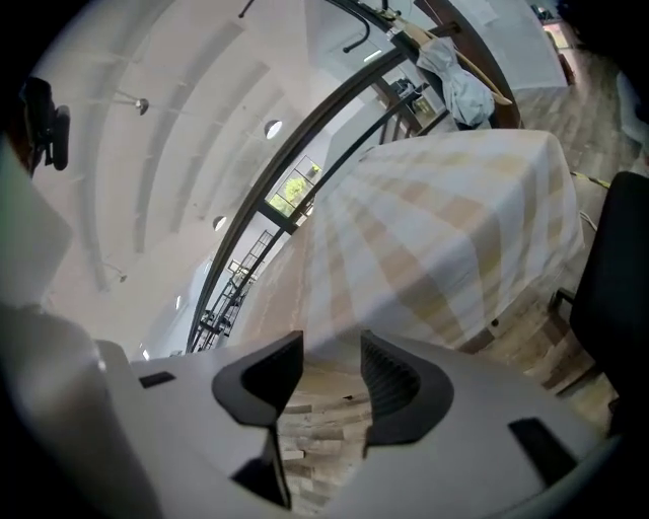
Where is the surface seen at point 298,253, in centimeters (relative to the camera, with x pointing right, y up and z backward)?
(-8.0, 1.2, -43.9)

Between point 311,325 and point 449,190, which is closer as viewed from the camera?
point 449,190

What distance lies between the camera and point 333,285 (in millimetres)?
208

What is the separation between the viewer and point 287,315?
0.259 m

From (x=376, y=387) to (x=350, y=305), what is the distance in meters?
0.091

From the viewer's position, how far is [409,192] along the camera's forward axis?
0.616 feet

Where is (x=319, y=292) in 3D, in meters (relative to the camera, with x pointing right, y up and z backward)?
(-0.009, -0.051, -0.224)

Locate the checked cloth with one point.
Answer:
(446, 234)

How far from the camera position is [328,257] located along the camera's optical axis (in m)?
0.270

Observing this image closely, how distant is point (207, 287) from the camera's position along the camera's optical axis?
3.003ft

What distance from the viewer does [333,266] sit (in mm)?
238

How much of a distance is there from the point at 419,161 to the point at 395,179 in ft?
0.169

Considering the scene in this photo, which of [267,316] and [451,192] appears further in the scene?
[267,316]

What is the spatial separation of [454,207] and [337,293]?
6.33 inches

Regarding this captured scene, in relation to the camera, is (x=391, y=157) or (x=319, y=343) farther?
(x=391, y=157)

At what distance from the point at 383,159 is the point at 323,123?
0.346 m

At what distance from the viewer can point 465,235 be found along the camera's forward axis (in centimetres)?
9.9

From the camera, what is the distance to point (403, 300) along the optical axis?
0.124m
